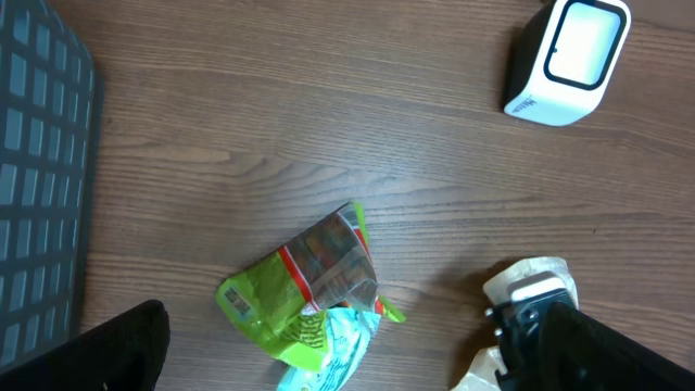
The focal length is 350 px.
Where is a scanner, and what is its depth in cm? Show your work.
Location: (565, 60)
Edge pixels: (519, 40), (611, 76)
Span in the image = sqrt((611 - 519)^2 + (76 - 40)^2) = 99 px
Physical span ≈ 10.6 cm
Distance from the camera = focal length * physical span / span in the image = 350 * 10.6 / 99 = 37.5 cm
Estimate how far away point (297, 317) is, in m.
0.333
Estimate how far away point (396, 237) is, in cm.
40.5
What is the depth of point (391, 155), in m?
0.411
